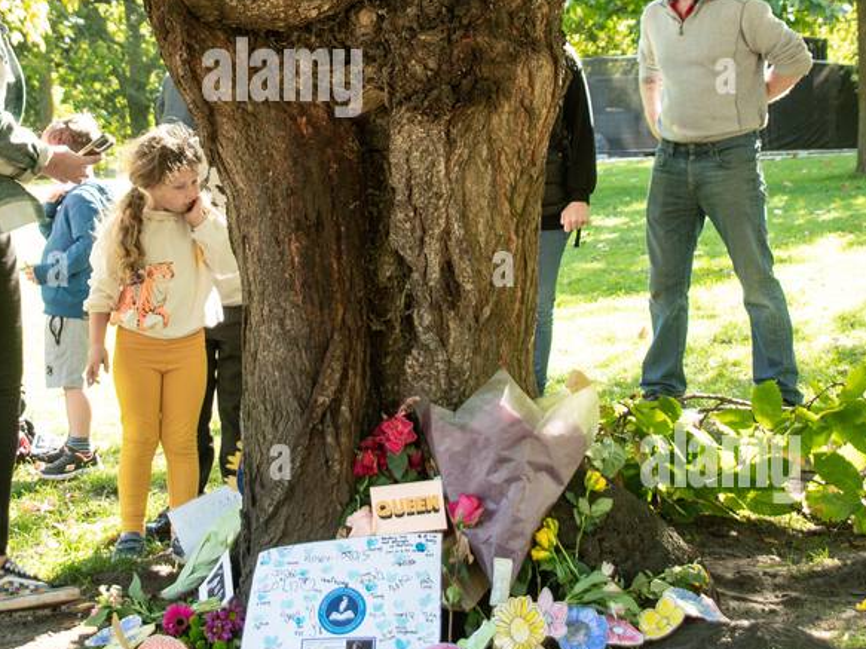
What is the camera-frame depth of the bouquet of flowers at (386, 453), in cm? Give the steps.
Edge pixels: (353, 464), (423, 441)
Actual span parallel to the image plane ≈ 23.2 cm
Span in pixels = √((423 - 353)² + (464 - 441)²) = 74 px
Focal length ≈ 1610 px
Distance from the camera = focal length · actual span / span in pixels = 1610 · 23.2 / 74 = 504.8 cm
